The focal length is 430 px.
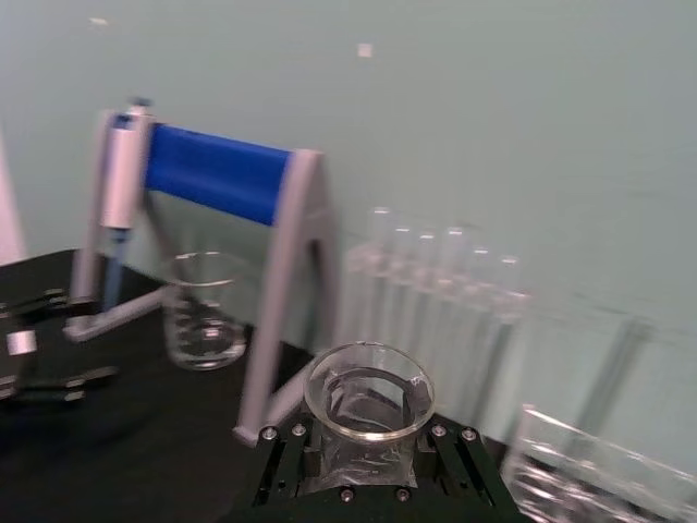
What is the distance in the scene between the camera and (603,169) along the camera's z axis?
0.33m

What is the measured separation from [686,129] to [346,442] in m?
0.32

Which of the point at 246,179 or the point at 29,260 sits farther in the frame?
the point at 29,260

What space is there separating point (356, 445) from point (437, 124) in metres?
0.32

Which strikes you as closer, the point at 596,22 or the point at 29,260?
the point at 596,22

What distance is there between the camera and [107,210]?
0.45 metres

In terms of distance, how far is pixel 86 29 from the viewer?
60.5cm

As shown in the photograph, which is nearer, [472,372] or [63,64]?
[472,372]

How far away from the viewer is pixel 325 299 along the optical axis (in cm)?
47.0

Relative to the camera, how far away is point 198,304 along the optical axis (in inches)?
18.53

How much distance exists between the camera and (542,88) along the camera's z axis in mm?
333

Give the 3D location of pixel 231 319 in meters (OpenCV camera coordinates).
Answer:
(-0.137, 0.069, 0.512)

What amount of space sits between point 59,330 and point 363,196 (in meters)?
0.42

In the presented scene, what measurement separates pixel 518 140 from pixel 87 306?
394mm

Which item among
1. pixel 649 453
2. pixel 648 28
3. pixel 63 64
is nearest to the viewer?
pixel 648 28

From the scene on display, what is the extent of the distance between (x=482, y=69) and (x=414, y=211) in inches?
5.47

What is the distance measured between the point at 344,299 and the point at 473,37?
25.3 cm

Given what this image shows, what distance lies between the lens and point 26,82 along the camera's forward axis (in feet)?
2.39

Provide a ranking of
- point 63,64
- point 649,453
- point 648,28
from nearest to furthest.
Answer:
point 648,28
point 649,453
point 63,64

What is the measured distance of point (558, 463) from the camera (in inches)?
15.76

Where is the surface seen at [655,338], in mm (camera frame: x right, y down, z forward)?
(250, 62, 344)

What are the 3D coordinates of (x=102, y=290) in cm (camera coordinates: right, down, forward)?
(-33.4, 3.9, 58.5)

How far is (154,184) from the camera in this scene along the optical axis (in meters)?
0.45
